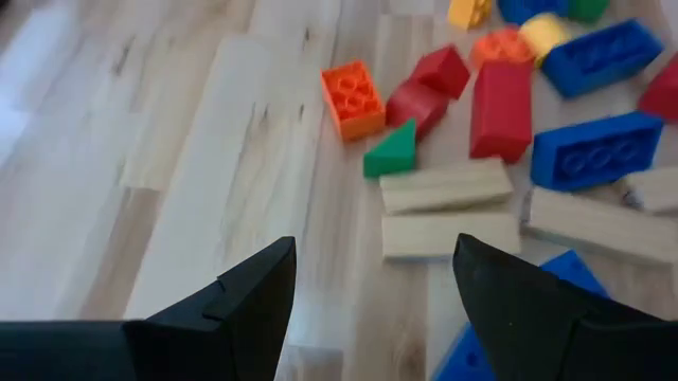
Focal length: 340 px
If the goal is to close the gap to the orange block at [350, 90], should the gripper travel up or down in the image?
up
Horizontally, relative to the orange block at [350, 90], is the red block at [502, 93] left or right in the picture?
right
After the gripper moves 3 inches in its pointing direction, are the fingertips beyond the point level with the orange block at [350, 90]? Yes or no?
no
